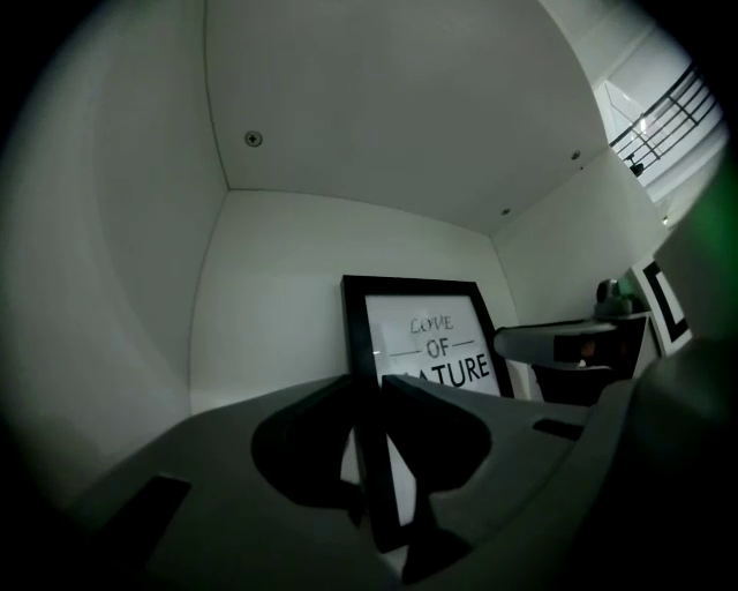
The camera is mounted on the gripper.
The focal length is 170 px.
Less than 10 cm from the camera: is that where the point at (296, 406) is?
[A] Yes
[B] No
A
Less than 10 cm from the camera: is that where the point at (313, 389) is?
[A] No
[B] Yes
B
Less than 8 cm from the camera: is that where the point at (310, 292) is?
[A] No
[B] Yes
A
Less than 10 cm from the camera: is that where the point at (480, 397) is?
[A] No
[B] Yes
B
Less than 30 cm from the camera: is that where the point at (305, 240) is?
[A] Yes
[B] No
A
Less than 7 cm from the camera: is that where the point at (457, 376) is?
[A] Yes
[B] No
B
